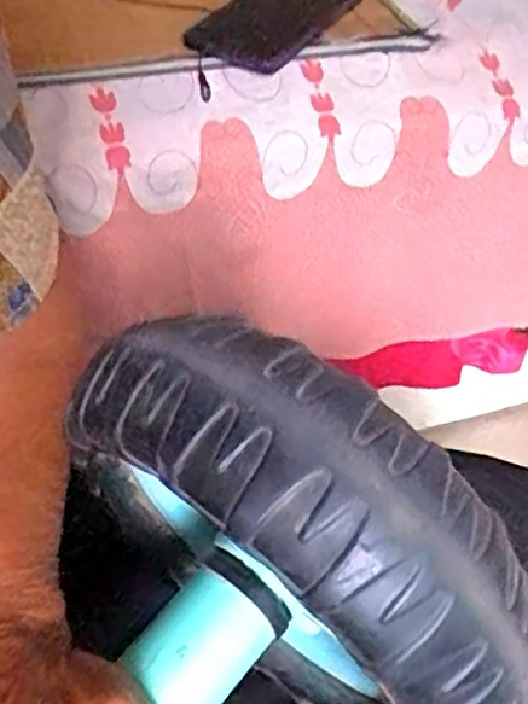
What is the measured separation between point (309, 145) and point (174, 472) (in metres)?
0.403

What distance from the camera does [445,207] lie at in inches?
25.72

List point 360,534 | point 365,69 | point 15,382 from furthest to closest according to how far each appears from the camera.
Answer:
point 365,69, point 15,382, point 360,534

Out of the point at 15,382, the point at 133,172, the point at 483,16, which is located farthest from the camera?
the point at 483,16

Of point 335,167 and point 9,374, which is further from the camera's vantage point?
point 335,167

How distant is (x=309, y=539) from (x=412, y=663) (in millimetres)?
45

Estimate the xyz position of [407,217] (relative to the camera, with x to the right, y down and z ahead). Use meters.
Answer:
(0.119, -0.111, 0.647)

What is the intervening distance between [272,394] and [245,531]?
39mm

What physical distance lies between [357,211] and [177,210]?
144mm

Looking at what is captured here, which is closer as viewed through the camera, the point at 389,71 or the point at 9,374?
the point at 9,374

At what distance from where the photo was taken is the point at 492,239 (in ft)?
2.240

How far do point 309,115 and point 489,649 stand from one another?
443 millimetres

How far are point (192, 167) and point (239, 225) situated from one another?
0.194ft

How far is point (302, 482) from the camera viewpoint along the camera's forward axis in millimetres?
209

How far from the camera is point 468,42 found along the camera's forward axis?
2.084 ft

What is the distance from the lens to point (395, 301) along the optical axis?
67.1cm

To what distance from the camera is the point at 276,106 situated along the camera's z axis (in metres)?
0.569

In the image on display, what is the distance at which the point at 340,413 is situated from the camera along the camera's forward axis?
220mm

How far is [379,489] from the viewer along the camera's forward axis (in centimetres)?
20.9

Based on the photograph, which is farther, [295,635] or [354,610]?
[295,635]

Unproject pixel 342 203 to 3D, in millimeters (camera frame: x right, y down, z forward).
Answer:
(62, -116, 615)

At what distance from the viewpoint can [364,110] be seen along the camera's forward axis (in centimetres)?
58.5

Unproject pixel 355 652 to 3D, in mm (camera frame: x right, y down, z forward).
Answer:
(26, 85, 216)
